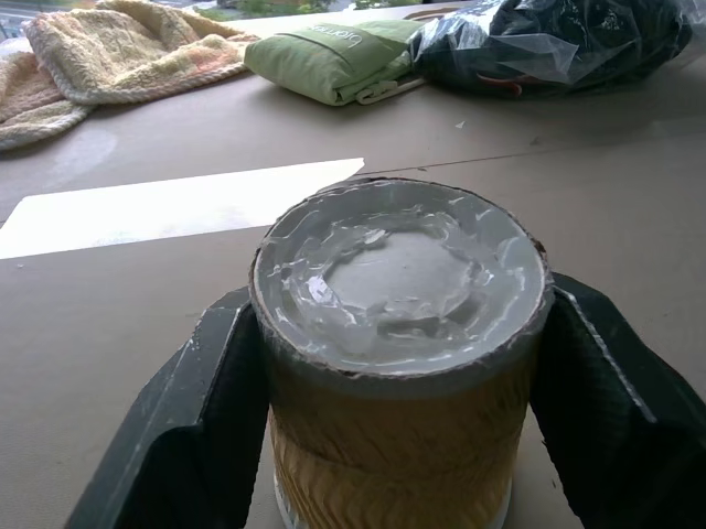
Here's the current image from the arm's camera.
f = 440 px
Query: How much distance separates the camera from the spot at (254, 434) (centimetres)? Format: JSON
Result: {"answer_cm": 7.4}
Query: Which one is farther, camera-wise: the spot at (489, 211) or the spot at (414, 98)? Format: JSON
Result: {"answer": "spot at (414, 98)"}
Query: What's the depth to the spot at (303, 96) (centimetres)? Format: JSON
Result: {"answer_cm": 34.7}
